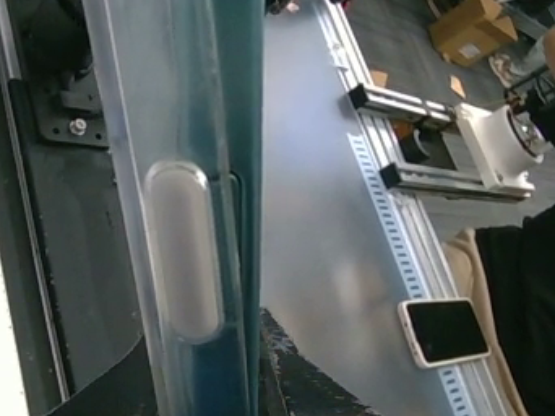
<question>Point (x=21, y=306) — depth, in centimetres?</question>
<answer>About 42 cm.</answer>
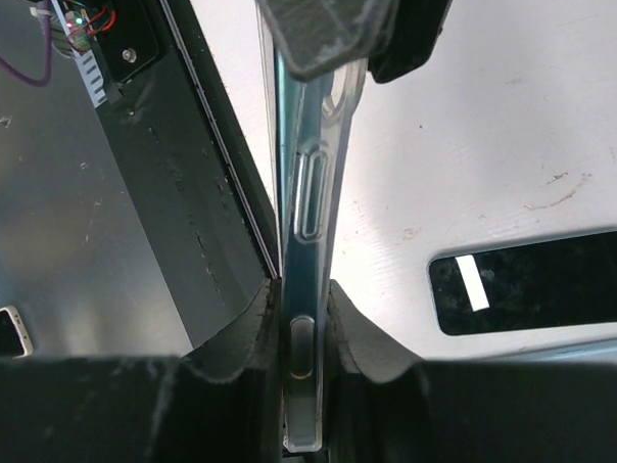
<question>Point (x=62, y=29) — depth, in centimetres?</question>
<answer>About 43 cm.</answer>
